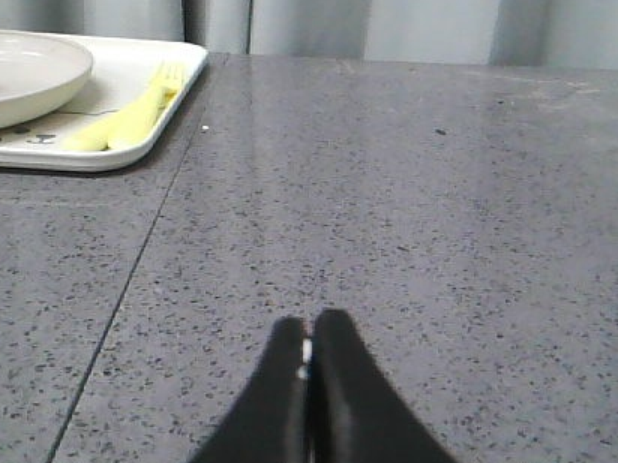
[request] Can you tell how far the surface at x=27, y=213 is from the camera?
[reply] roughly 38.0 cm
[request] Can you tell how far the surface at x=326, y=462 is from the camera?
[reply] roughly 8.7 cm
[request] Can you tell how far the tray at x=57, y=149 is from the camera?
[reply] roughly 45.1 cm
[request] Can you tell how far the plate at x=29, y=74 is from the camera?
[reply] roughly 56.4 cm
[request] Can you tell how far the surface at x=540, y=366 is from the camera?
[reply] roughly 29.0 cm
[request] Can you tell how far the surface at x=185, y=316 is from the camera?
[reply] roughly 30.7 cm
